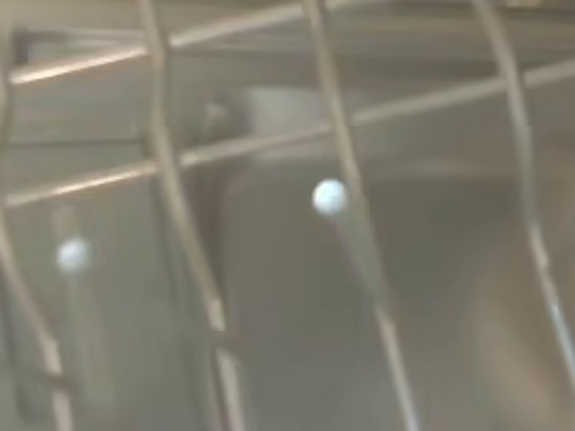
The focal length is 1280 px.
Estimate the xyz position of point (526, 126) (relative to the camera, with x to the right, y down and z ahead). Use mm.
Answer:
(45, -17, 238)

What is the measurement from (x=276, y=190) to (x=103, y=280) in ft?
0.276

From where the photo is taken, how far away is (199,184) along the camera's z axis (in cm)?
43.2

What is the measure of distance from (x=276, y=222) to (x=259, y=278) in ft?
0.073

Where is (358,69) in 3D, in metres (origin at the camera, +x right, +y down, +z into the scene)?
(0.025, -0.053, 0.460)

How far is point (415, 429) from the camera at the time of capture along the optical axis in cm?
24.3

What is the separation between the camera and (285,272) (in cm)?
43.3

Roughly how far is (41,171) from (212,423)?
0.290ft

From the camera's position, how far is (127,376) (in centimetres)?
37.3

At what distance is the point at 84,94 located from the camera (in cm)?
39.2

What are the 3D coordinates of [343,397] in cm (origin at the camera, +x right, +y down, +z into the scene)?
(1.8, 6.1, 42.3)

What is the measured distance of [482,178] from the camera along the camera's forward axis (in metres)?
0.493

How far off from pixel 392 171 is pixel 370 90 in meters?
0.033

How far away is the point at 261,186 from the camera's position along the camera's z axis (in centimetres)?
44.2

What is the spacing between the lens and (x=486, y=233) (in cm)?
49.2

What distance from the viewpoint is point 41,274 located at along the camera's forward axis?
37.4cm
